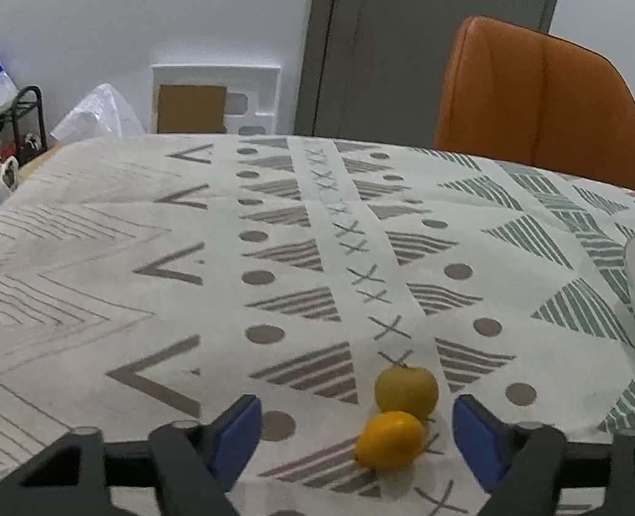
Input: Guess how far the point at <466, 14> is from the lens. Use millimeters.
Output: 1427
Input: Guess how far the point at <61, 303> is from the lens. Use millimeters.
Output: 224
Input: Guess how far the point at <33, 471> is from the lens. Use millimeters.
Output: 71
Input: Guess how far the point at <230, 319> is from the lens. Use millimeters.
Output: 225
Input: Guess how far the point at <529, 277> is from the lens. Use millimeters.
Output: 286
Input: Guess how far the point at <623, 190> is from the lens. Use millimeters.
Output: 492
